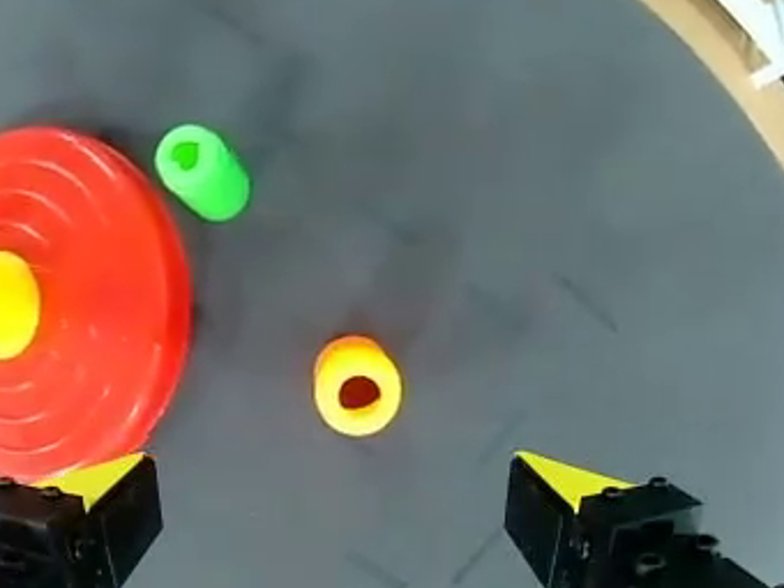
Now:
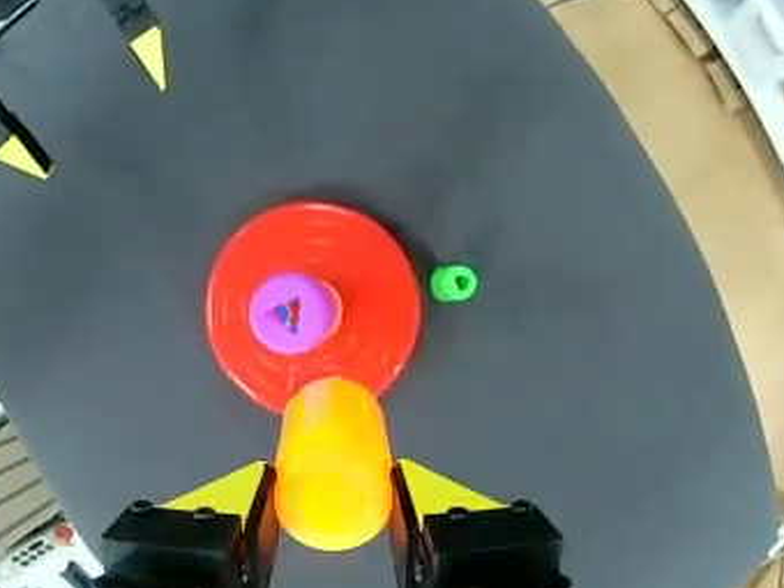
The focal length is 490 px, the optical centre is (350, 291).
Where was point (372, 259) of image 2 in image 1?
[56, 182]
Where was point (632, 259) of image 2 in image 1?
[553, 49]
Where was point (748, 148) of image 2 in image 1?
[679, 1]
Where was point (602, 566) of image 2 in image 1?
hidden
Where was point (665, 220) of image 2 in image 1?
out of view
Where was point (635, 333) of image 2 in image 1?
[606, 171]
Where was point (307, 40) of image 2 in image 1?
out of view
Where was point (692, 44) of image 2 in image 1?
out of view
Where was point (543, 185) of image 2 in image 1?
out of view
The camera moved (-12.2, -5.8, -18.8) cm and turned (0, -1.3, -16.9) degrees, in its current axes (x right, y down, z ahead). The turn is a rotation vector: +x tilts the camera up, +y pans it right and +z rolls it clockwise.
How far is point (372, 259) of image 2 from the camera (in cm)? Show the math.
Match in image 1: (56, 182)
Lens distortion: too large to triangulate
Depth by eye ~ 37.3 cm
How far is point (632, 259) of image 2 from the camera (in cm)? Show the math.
Match in image 1: (553, 49)
Lens distortion: too large to triangulate
Depth by eye ~ 39.7 cm
